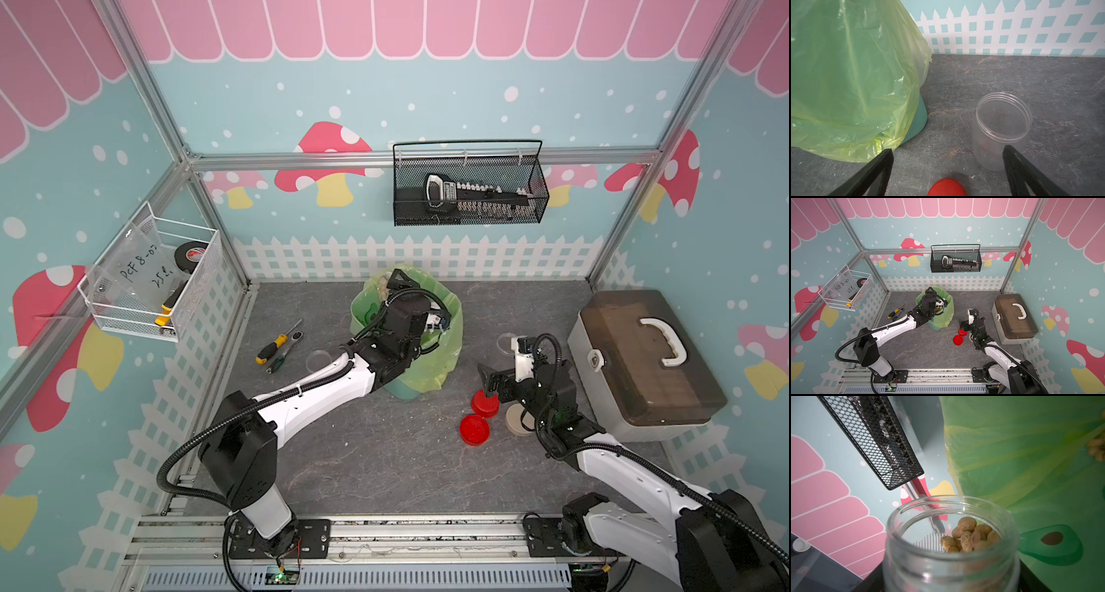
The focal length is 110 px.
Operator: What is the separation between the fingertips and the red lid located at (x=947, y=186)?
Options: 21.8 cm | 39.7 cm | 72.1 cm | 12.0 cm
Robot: 12.0 cm
